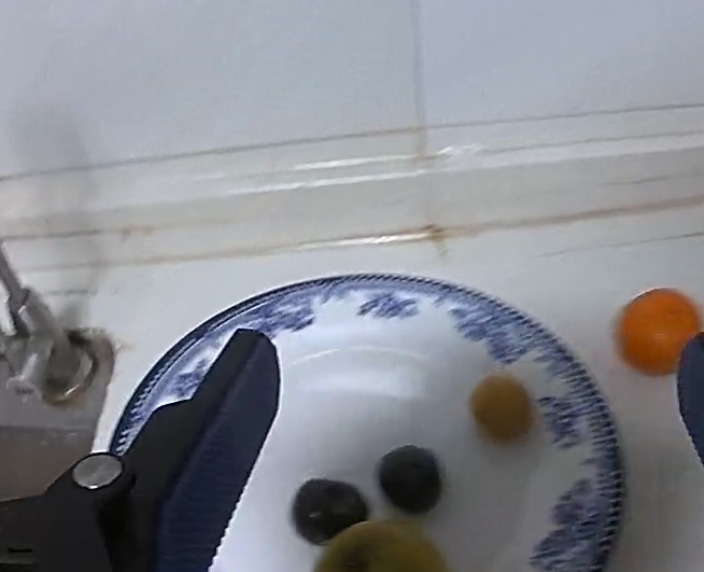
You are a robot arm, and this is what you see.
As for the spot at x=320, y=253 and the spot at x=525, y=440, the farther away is the spot at x=320, y=253.
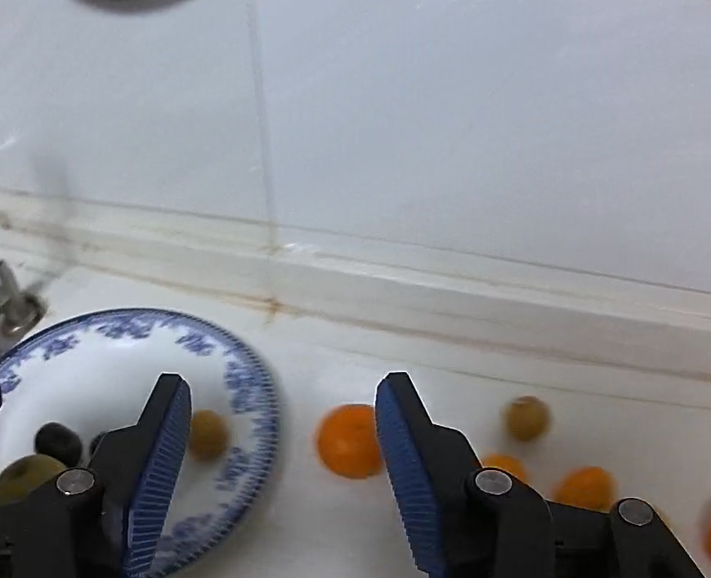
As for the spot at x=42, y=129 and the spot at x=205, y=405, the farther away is the spot at x=42, y=129.
